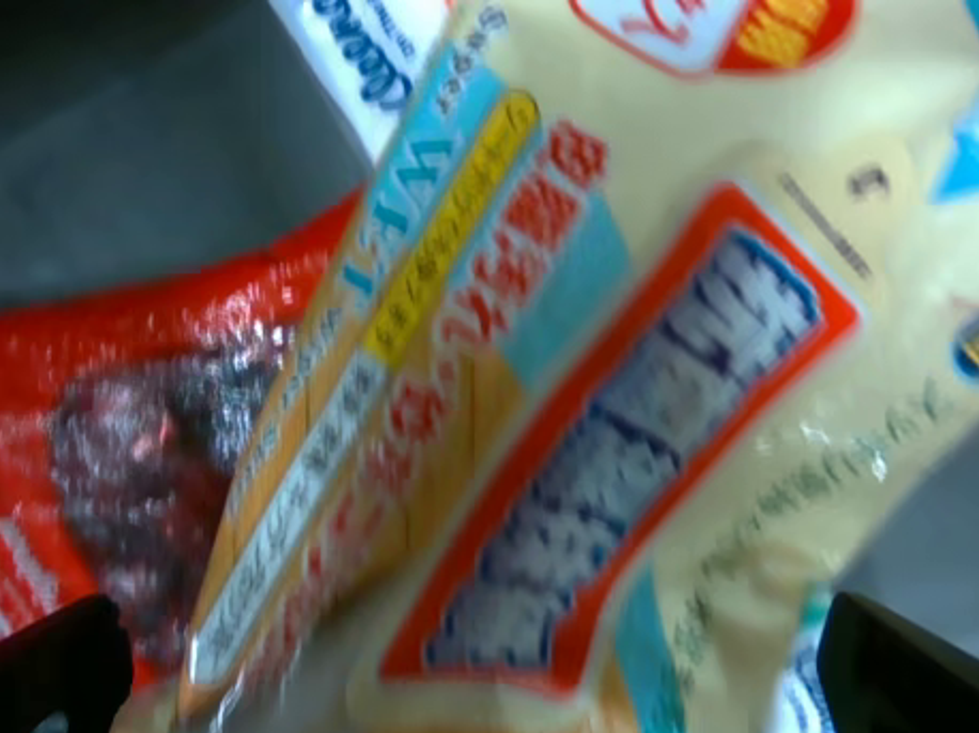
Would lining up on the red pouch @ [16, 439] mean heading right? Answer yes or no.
no
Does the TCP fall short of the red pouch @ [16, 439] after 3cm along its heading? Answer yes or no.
yes
